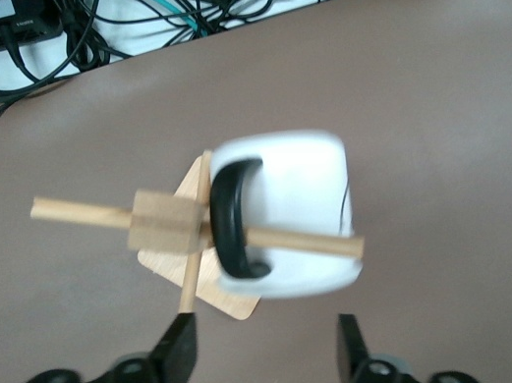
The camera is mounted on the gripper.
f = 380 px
With a tolerance of 0.9 in, is the gripper pointed at the black handle? (Y/N) -> N
Determine if the end effector, advanced 0.8 in along its pointing direction, would still be short of the black handle. (Y/N) -> N
